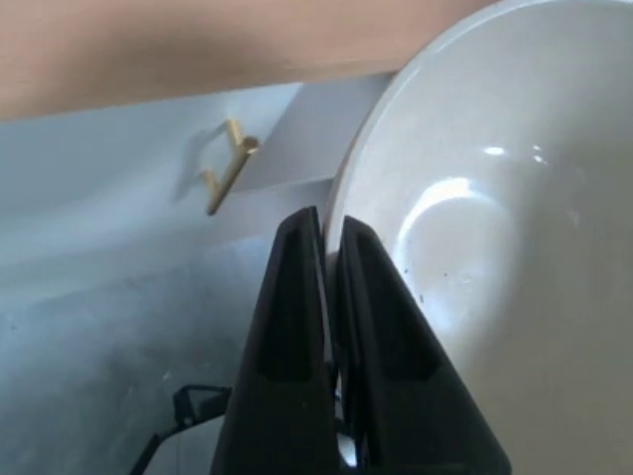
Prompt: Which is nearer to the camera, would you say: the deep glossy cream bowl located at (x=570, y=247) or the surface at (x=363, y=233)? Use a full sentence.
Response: When the deep glossy cream bowl located at (x=570, y=247) and the surface at (x=363, y=233) are compared by distance to the camera, the closer is the surface at (x=363, y=233).

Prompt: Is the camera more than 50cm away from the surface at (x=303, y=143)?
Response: Yes.

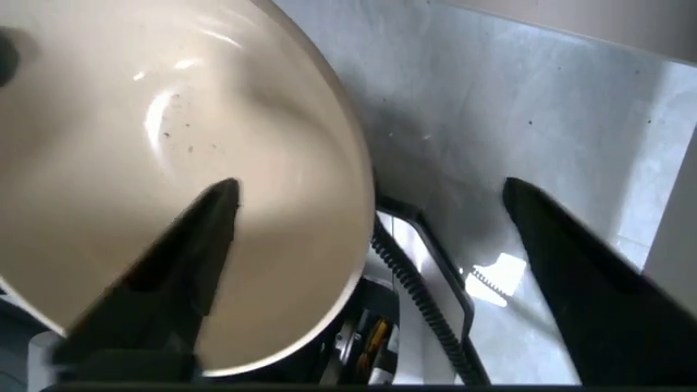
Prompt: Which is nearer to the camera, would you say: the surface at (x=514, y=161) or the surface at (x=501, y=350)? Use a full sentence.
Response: When the surface at (x=514, y=161) and the surface at (x=501, y=350) are compared by distance to the camera, the closer is the surface at (x=514, y=161).

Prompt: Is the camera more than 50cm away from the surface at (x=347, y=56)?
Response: Yes.

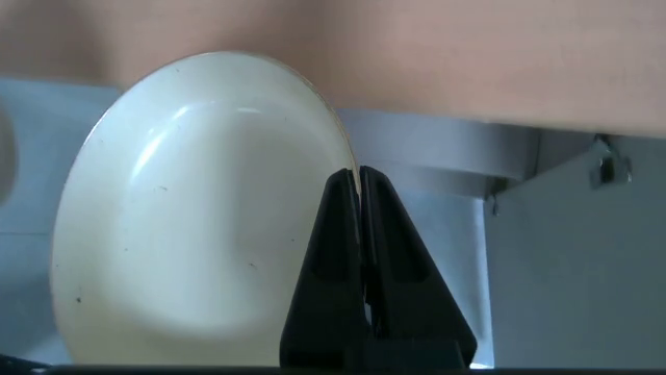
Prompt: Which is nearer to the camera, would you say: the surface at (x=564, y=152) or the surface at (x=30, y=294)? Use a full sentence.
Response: When the surface at (x=564, y=152) and the surface at (x=30, y=294) are compared by distance to the camera, the closer is the surface at (x=564, y=152).

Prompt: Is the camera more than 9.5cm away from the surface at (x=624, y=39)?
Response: Yes.

